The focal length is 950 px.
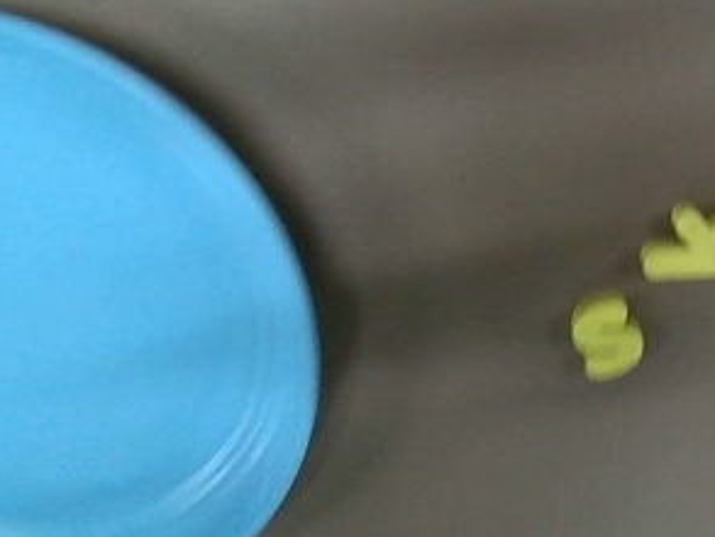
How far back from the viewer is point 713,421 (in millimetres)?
302

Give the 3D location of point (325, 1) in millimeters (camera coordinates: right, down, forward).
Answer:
(-8, -74, 264)

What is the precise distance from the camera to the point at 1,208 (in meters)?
0.293

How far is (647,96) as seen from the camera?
26.3 cm

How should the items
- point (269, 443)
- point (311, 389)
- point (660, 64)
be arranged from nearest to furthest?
point (660, 64)
point (311, 389)
point (269, 443)

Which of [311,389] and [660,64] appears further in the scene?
[311,389]

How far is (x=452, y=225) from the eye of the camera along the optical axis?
28.5 centimetres

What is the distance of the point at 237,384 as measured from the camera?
0.304 metres

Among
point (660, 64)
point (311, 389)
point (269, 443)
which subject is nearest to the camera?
point (660, 64)

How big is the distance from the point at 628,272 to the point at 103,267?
0.515ft

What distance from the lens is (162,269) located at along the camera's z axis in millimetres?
294

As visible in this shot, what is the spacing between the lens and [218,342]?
0.986ft

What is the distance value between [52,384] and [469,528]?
14.2 centimetres

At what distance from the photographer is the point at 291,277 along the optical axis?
0.268 metres

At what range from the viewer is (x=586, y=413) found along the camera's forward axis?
0.305 m

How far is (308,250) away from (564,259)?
0.078m

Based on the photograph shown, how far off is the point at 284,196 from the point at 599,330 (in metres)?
0.104

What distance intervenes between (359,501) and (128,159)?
136 millimetres

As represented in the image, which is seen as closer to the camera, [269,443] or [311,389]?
[311,389]

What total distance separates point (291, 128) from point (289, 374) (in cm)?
7.2

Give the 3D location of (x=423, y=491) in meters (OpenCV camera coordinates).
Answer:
(0.023, 0.075, 0.323)

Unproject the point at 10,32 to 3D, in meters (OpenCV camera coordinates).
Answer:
(-0.086, -0.060, 0.255)

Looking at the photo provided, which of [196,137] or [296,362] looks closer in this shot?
[196,137]
